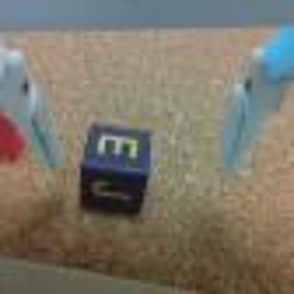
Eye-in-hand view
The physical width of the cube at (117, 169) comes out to 3.3 centimetres.
